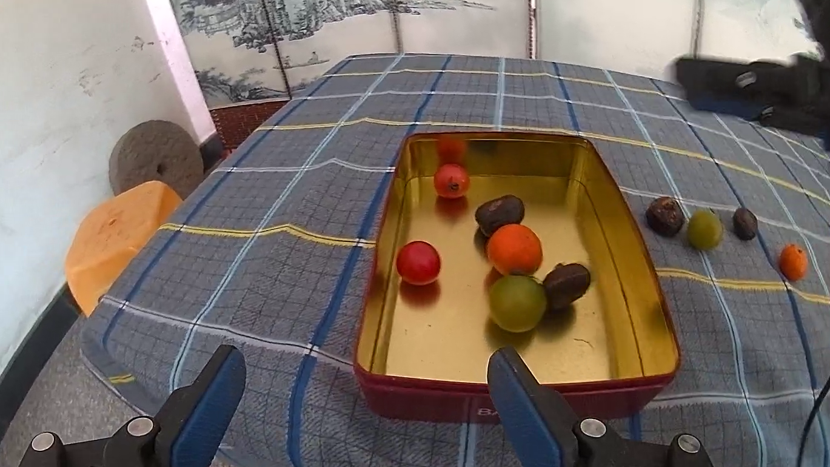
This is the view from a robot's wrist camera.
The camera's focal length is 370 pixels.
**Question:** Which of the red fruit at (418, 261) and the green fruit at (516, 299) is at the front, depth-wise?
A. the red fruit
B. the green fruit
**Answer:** B

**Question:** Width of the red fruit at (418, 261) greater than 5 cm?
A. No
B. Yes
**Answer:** A

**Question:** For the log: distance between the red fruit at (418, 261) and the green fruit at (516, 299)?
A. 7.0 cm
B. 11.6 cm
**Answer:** A

